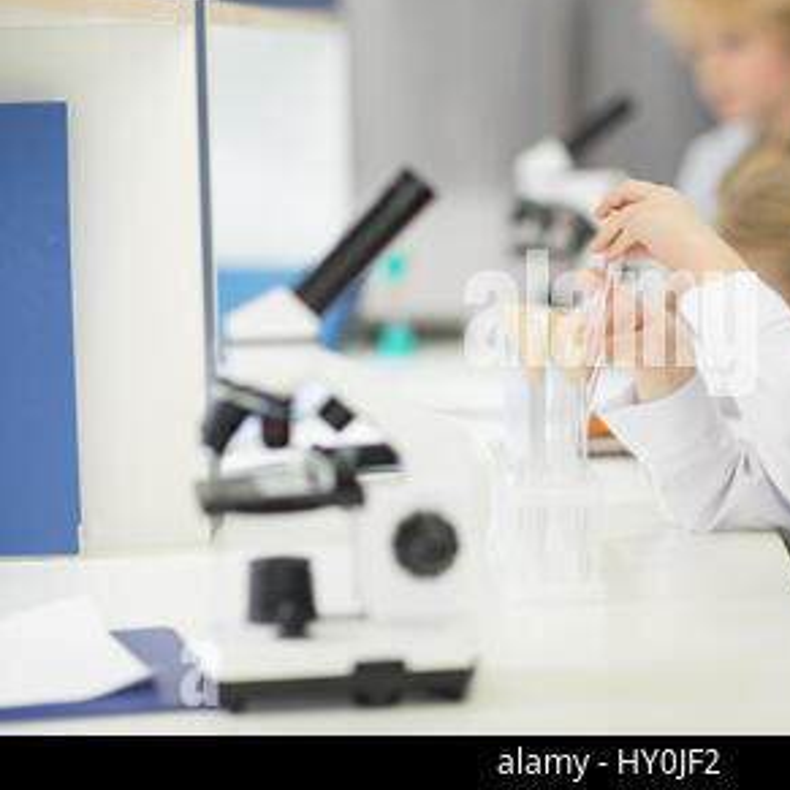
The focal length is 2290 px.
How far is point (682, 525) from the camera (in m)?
1.934
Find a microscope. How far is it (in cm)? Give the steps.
Position in the image: (354, 481)
Edges: (337, 242), (365, 704)
Span in the image = sqrt((365 - 337)^2 + (704 - 242)^2) = 463 px
Physical span ≈ 30.4 cm
Depth = focal length * physical span / span in the image = 2290 * 30.4 / 463 = 150.4 cm
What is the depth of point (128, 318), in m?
1.887
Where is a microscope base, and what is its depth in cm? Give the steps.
Position in the image: (337, 663)
Edges: (202, 669), (473, 661)
Span in the image = sqrt((473 - 202)^2 + (669 - 661)^2) = 271 px
Physical span ≈ 17.7 cm
Depth = focal length * physical span / span in the image = 2290 * 17.7 / 271 = 149.6 cm
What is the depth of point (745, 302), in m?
1.627
